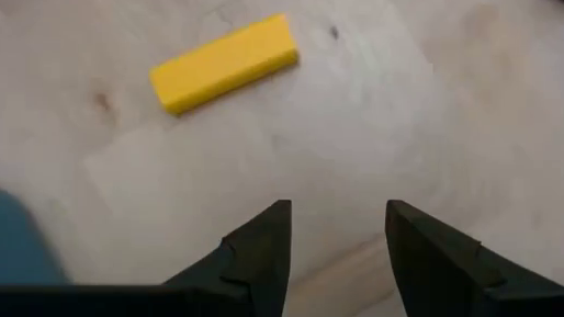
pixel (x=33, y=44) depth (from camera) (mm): 207
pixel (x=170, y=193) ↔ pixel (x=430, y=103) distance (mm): 146
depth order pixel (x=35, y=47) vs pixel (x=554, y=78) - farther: pixel (x=35, y=47)
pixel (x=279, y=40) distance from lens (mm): 179
